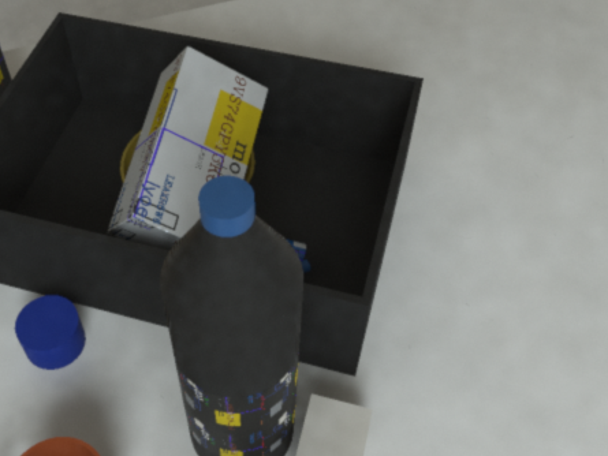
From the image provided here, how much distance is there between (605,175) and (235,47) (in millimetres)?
408

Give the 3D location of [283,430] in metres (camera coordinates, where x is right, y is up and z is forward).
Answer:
(-0.016, -0.155, 0.606)

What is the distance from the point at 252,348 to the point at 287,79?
0.390 m

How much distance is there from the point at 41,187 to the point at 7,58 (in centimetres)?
22.2

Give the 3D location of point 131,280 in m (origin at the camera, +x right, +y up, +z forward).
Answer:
(-0.148, -0.045, 0.669)

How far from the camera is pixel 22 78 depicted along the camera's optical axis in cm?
74.4

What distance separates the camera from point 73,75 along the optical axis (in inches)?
33.52

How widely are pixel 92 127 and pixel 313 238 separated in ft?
0.936

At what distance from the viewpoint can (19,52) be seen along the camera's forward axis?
93.8cm

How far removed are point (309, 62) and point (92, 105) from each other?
27.5 centimetres

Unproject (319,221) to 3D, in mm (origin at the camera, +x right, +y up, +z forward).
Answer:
(15, 6, 797)

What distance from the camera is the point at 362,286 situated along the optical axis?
0.754 m

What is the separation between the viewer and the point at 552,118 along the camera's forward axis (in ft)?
2.946

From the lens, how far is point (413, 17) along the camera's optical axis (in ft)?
3.269

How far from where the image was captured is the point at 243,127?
0.717 metres

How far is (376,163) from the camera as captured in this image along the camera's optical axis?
846 millimetres

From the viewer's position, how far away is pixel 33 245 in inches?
26.15
